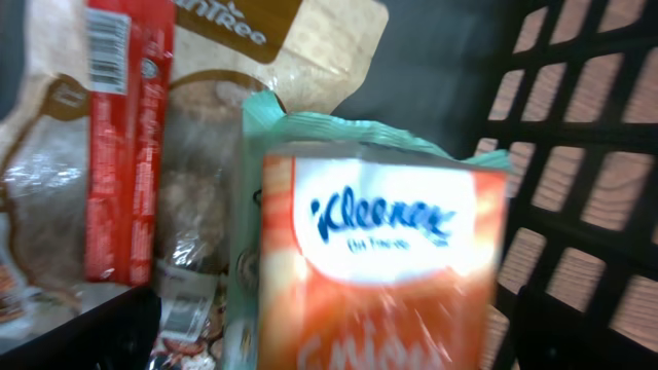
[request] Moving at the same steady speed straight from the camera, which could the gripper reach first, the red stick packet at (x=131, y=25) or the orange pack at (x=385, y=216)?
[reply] the orange pack
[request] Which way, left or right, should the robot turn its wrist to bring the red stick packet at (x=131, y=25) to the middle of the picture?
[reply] left
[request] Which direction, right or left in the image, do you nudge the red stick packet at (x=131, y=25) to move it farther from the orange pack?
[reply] left
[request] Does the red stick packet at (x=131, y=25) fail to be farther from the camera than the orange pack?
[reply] no
